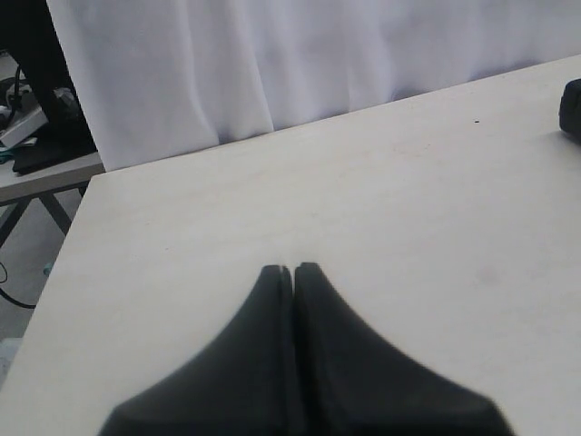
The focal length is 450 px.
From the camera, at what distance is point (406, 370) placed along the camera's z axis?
0.067 m

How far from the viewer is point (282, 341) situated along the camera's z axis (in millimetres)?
79

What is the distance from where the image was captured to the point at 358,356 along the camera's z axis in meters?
0.071

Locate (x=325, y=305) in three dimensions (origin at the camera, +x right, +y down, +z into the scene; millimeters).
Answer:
(7, 22, 91)

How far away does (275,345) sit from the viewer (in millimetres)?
76

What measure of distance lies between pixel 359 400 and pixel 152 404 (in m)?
0.026

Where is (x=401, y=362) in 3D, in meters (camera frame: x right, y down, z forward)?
(0.018, 0.026, 0.070)

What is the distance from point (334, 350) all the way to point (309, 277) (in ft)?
0.104

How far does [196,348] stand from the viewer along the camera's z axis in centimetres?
26.2

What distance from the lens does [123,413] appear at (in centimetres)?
5.4

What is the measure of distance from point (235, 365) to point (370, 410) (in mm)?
24

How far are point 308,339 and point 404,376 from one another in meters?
0.021

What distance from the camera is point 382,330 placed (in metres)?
0.250

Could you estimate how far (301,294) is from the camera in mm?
101

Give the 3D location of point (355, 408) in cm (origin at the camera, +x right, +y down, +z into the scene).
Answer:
(0.8, 2.5, 5.4)

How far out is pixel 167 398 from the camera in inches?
2.32
